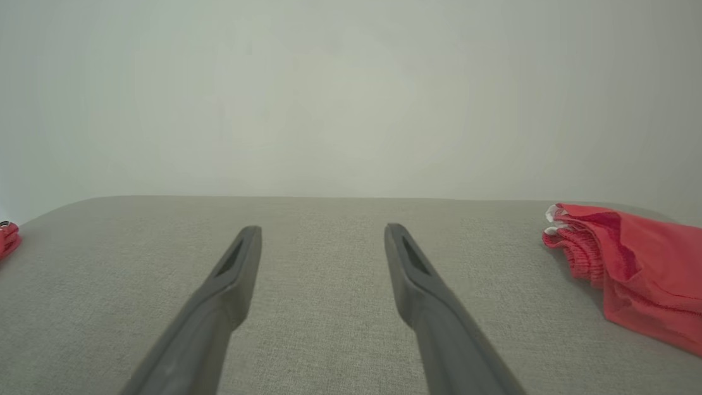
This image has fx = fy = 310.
please estimate depth for point (147,309) -> It's 27.8 centimeters away.
Not the pixel distance, the real one: how far is point (115,73) from point (482,216)? -> Somewhere around 80.9 centimeters.
What's the straight distance from point (207,224) over to point (365,195)? -> That's roughly 34.5 centimeters.
Calculate the distance from point (127,103) to point (147,309). -> Looks like 62.2 centimeters.
Depth reading at point (482,216)? -> Roughly 42.3 centimeters.
Is it point (115,73) or point (550,333) that's farther from the camera? -> Point (115,73) lies farther out.
How far back is point (127,103) relative to point (207,224), as seen by the camera? -> It's 26.4 centimeters deeper.
